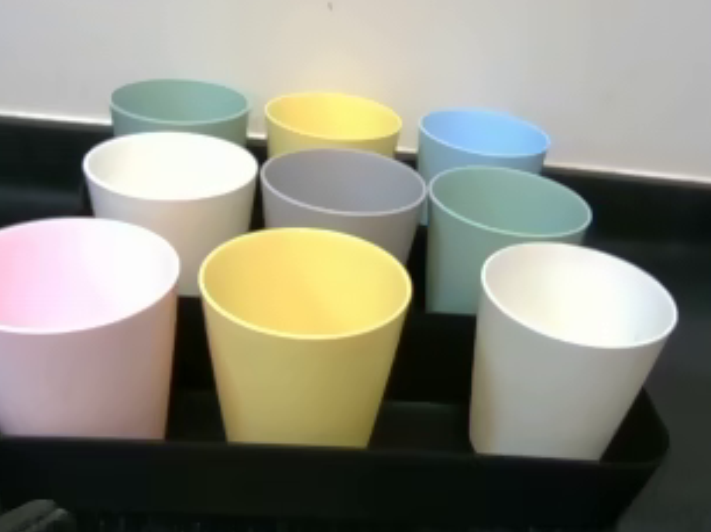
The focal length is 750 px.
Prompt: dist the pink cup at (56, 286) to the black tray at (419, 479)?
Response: 15.8 cm

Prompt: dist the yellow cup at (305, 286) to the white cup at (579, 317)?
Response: 12.0 cm

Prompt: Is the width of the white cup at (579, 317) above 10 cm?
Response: No

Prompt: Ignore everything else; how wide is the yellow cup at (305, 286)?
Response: 6.7 cm

